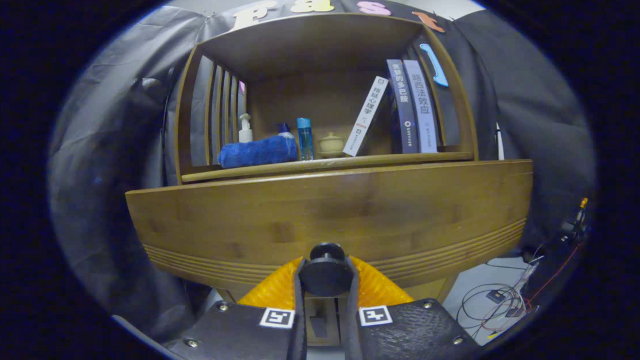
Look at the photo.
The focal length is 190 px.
The camera sees the small lidded pot at pixel <331, 143> at a depth of 0.501m.
Between the white pump bottle at pixel <245, 128> and the spot at <235, 159>, the one that lies farther from the camera is the white pump bottle at pixel <245, 128>.
The camera is separated from the rolled blue towel at pixel <257, 151> by 0.370m.
Measured from the camera, the blue bottle at pixel <305, 138> is 0.528m away.
Judging by eye, the spot at <253, 122> is 0.602m from the camera.
Given the spot at <308, 54> and the spot at <210, 165>, the farther one from the lens is the spot at <308, 54>.
The spot at <235, 159> and the rolled blue towel at pixel <257, 151> sit about 0.049m from each other.
